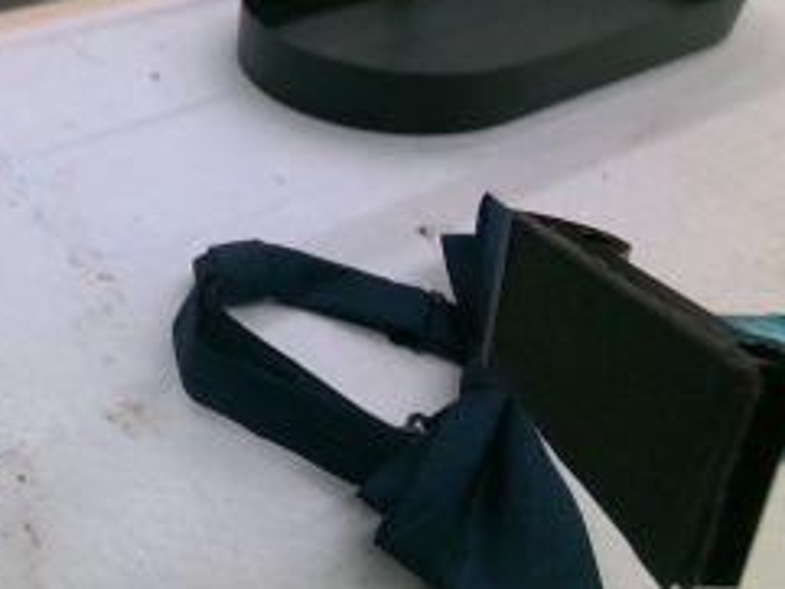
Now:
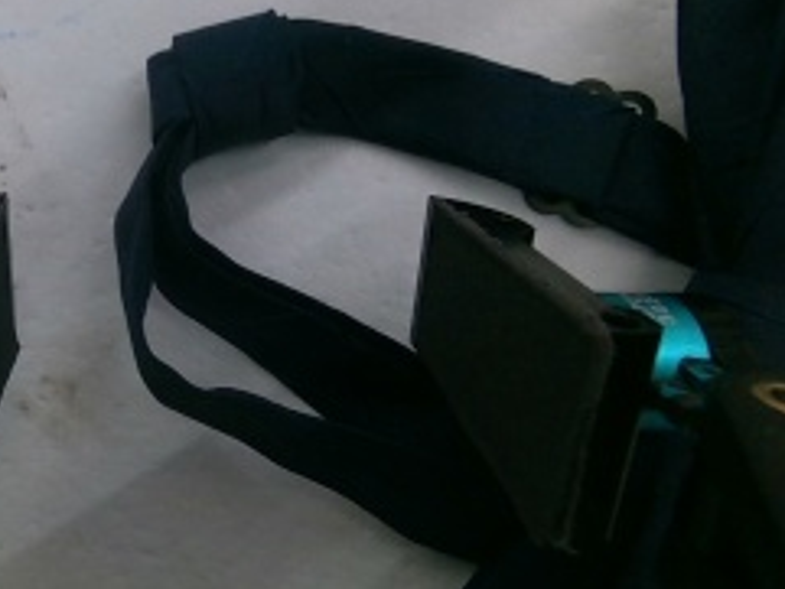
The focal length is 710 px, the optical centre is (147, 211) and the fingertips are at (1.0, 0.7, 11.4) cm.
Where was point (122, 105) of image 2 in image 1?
[176, 287]
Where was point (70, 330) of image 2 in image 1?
[140, 381]
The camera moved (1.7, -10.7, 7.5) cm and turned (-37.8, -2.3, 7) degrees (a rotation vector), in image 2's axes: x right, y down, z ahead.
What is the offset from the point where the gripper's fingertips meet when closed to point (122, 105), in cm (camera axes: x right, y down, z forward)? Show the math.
Same point in image 1: (176, 287)
Lens distortion: small
Corrected for the turn = (176, 287) rotated by (37.8, 2.3, -7) degrees = (191, -234)
Parallax in y = -234 - 105 = -339 px
Pixels from centre = -234 - 211 = -445 px
Depth = (focal length * move down - pixels from centre * move ahead) / parallax = (710 * (-10.7) - (-445) * 7.5) / (-339) = (-7597 - (-3337.5)) / (-339) = -4259.5 / (-339) = 12.6 cm
Right of the camera = (x - centre x) * depth / focal length = (122 - 147) * 12.6 / 710 = -0.4 cm
Down from the camera = (y - centre y) * depth / focal length = (105 - 211) * 12.6 / 710 = -1.9 cm
Offset = (right, down, depth) - fingertips = (-0.4, -1.9, 12.6) - (1.0, 0.7, 11.4) = (-1.4, -2.6, 1.2) cm
Between the fingers? no
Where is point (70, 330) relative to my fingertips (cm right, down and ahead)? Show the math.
Same point in image 1: (140, 381)
Lens distortion: small
Corrected for the turn = (140, 381) rotated by (37.8, 2.3, -7) degrees = (161, -111)
Parallax in y = -111 - 330 = -441 px
Pixels from centre = -111 - 211 = -322 px
Depth = (focal length * move down - pixels from centre * move ahead) / parallax = (710 * (-10.7) - (-322) * 7.5) / (-441) = (-7597 - (-2415)) / (-441) = -5182 / (-441) = 11.8 cm
Right of the camera = (x - centre x) * depth / focal length = (70 - 147) * 11.8 / 710 = -1.3 cm
Down from the camera = (y - centre y) * depth / focal length = (330 - 211) * 11.8 / 710 = 2.0 cm
Offset = (right, down, depth) - fingertips = (-1.3, 2.0, 11.8) - (1.0, 0.7, 11.4) = (-2.3, 1.3, 0.4) cm
Between the fingers? maybe
